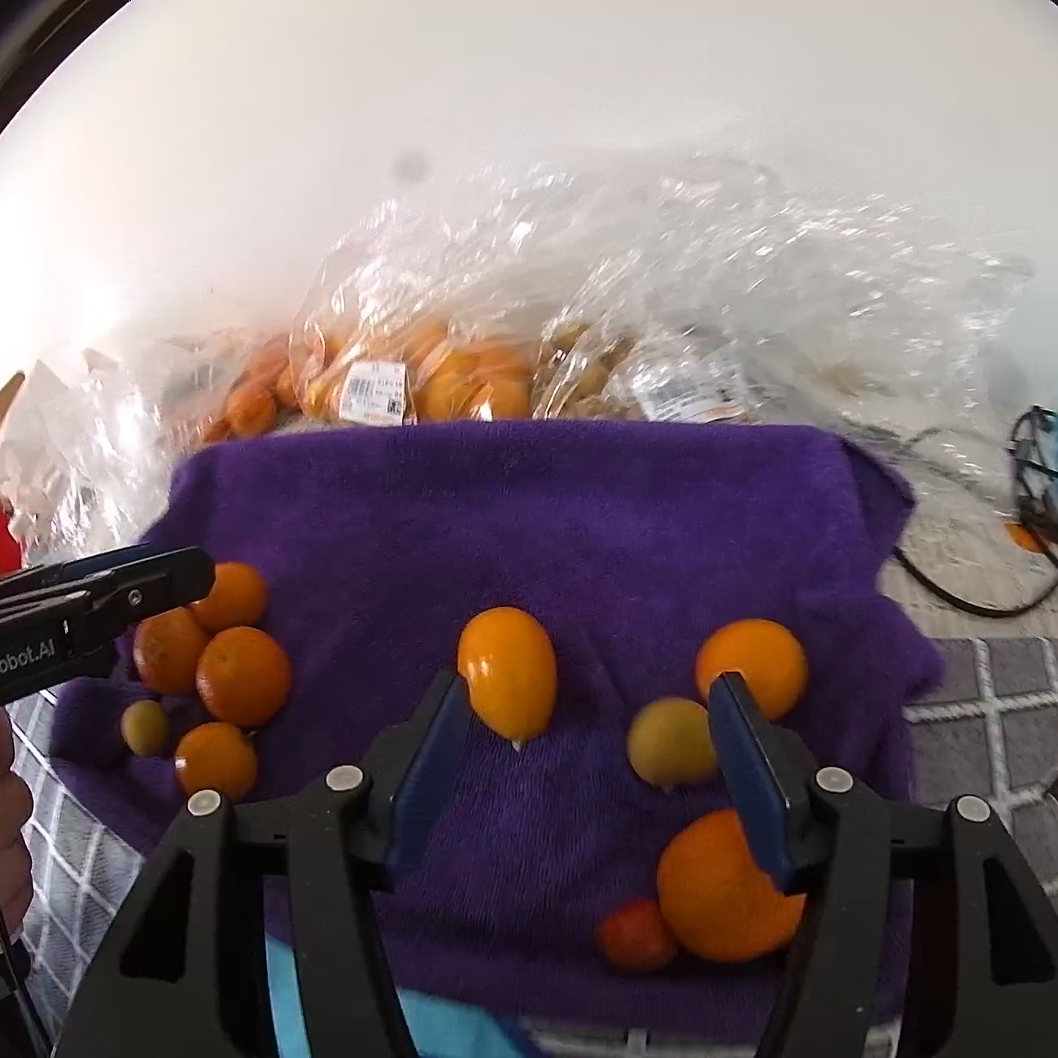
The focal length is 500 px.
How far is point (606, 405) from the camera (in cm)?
22.4
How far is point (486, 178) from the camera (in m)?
0.208
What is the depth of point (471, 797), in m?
0.143
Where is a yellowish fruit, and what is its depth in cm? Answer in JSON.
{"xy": [671, 741], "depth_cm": 13.2}
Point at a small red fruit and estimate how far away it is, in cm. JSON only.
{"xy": [633, 935], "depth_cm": 10.0}
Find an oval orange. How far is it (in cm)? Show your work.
Pixel: (508, 671)
Endpoints: (486, 610), (535, 737)
Size in the image = √((535 − 486)² + (737 − 610)²) = 136 px
True size ≈ 4.2 cm
Distance = focal length × true size / size in the image = 500 × 4.2 / 136 = 15.4 cm
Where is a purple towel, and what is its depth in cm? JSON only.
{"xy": [539, 521], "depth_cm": 21.3}
